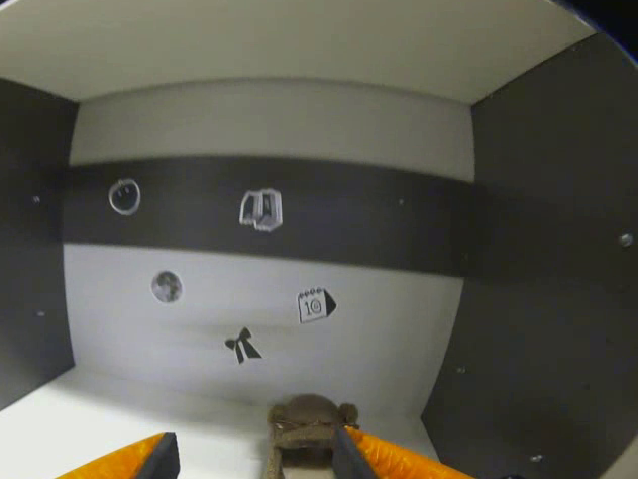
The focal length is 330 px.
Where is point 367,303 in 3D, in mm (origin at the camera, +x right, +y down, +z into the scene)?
(54, 76, 337)

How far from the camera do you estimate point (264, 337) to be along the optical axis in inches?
13.25

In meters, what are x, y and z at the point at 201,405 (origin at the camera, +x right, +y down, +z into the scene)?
(-0.136, 0.225, 0.318)

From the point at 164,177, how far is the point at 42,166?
163 millimetres

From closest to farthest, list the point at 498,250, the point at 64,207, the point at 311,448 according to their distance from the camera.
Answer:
the point at 311,448 < the point at 498,250 < the point at 64,207

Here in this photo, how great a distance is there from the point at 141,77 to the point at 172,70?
0.04 meters

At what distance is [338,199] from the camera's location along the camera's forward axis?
13.13 inches

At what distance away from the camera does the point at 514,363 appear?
0.683 ft

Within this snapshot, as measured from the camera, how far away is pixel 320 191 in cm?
33.3

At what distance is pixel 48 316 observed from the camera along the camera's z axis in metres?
0.29

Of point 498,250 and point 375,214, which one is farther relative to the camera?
point 375,214

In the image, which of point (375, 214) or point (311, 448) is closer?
point (311, 448)

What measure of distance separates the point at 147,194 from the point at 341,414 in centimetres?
32.9

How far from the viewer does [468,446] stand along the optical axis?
217 millimetres

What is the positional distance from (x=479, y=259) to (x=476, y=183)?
9.4cm

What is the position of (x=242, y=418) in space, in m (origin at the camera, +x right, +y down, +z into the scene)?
(-0.080, 0.232, 0.307)

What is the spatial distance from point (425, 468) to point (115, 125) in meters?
0.46

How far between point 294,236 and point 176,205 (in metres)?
0.14

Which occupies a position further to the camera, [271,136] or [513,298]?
[271,136]

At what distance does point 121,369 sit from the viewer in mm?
334

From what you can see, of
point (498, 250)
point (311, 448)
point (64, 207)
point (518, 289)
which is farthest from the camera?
point (64, 207)

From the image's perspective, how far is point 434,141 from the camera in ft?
1.10

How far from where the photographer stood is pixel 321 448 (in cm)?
18.3
